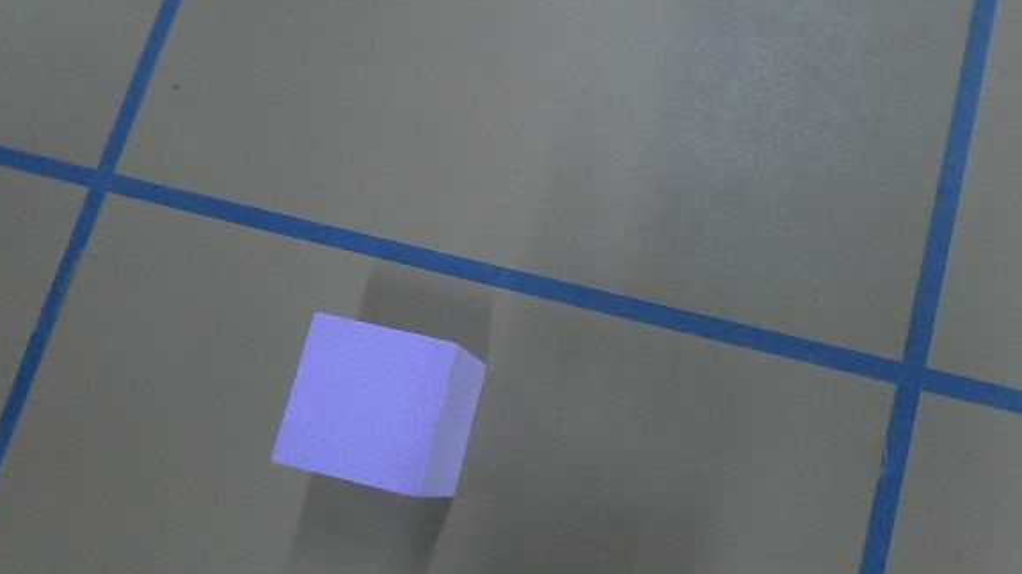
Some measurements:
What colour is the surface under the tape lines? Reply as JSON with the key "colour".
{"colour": "grey"}
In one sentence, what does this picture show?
A purple cube sits on a plain grey surface marked with crossing lines of blue tape.
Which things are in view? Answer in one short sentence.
A purple cube and strips of blue tape on a grey surface are in view.
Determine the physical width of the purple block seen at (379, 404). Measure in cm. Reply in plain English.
Somewhere near 7.7 cm.
